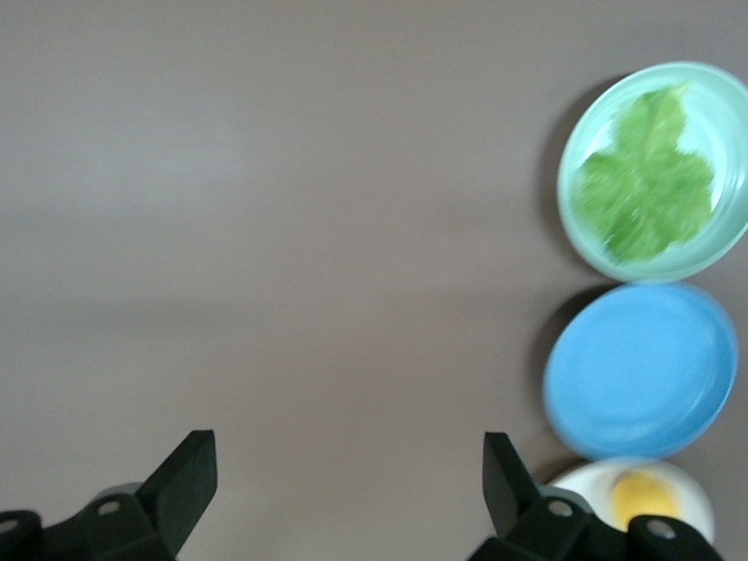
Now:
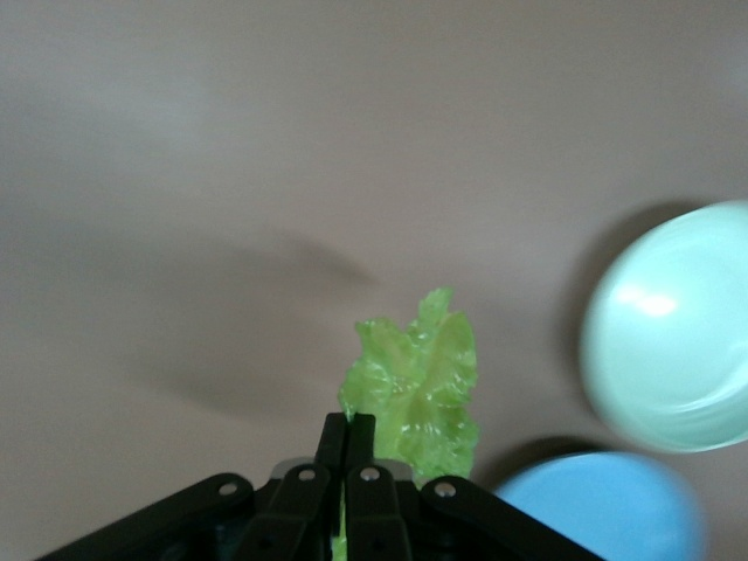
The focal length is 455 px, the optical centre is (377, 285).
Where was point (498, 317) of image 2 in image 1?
[502, 209]
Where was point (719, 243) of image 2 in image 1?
[659, 84]
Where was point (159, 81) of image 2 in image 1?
[204, 136]
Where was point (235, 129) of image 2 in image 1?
[265, 148]
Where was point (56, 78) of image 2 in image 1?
[142, 163]
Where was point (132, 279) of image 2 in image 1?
[237, 278]
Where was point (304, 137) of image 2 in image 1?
[312, 134]
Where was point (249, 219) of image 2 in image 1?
[297, 206]
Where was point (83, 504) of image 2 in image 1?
[262, 441]
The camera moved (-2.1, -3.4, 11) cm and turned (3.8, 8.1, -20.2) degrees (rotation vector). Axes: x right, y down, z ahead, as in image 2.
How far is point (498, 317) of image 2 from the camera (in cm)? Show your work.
Same point in image 1: (502, 209)
Lens distortion: small
With the camera's turn undone = (502, 209) rotated by (-3.8, -8.1, 20.2) degrees = (448, 276)
Shift in x = 448 - 498 = -50 px
Pixels from centre = 448 - 377 = 71 px
Depth = (focal length * move right - pixels from centre * move ahead) / shift = (455 * (-2.1) - 71 * 11) / (-50) = (-955.5 - 781) / (-50) = -1736.5 / (-50) = 34.7 cm
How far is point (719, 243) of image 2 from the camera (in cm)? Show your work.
Same point in image 1: (659, 84)
Lens distortion: small
With the camera's turn undone = (659, 84) rotated by (-3.8, -8.1, 20.2) degrees = (614, 220)
Shift in x = 614 - 719 = -105 px
Pixels from centre = 614 - 377 = 237 px
Depth = (focal length * move right - pixels from centre * move ahead) / shift = (455 * (-2.1) - 237 * 11) / (-105) = (-955.5 - 2607) / (-105) = -3562.5 / (-105) = 33.9 cm
